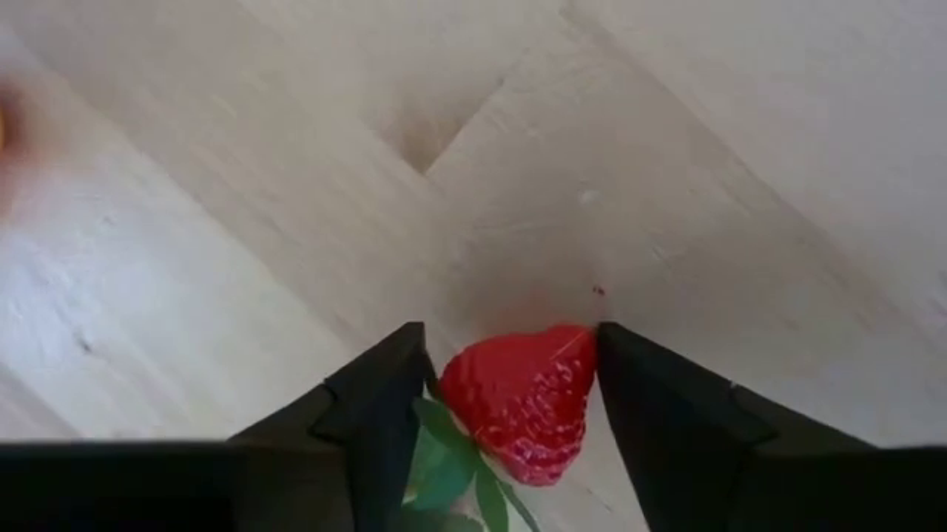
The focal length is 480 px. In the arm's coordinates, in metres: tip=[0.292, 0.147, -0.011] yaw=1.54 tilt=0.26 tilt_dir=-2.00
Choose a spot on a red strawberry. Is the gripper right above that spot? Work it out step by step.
Red strawberry: pixel (521, 399)
Spot straight below the gripper: (517, 345)
Gap right in the image ≈ 0.004 m
Gap up in the image ≈ -0.002 m
Image right, in the arm's axes = (cos(yaw), sin(yaw)) = (cos(1.54), sin(1.54)) = (0.031, 1.000)
Image up, in the arm's axes = (-sin(yaw), cos(yaw)) = (-1.000, 0.031)
Move = gap right · image right + gap up · image up = 0.004 · (0.031, 1.000) + (-0.002) · (-1.000, 0.031) = (0.002, 0.004) m
Goal = tip + move = (0.292, 0.147) + (0.002, 0.004) = (0.294, 0.151) m
Length of the move = √(0.002² + 0.004²) = 0.004 m
Lined up (within 0.02 m)? 0.004 < 0.02, so yes
